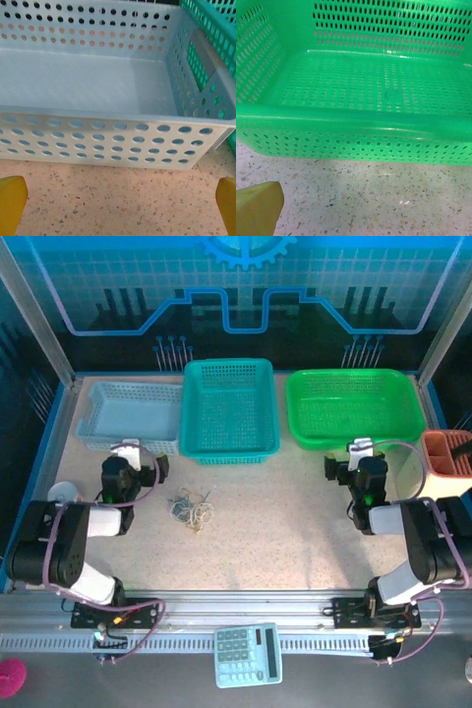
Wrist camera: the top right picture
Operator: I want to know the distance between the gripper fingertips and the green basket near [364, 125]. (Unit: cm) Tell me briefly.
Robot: The gap from the gripper tips to the green basket near [364, 125] is around 3.3 centimetres.
